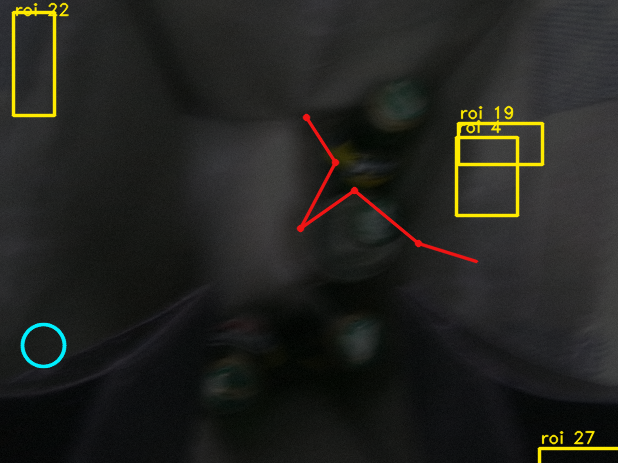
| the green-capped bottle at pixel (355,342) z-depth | 21.3 centimetres |
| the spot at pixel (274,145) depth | 41.4 centimetres |
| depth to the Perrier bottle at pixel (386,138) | 26.6 centimetres |
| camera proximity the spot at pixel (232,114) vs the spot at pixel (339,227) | the spot at pixel (339,227) |
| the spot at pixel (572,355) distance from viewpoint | 12.5 centimetres |
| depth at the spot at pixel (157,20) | 22.9 centimetres |
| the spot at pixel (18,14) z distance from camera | 12.8 centimetres |
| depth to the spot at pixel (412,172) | 30.4 centimetres |
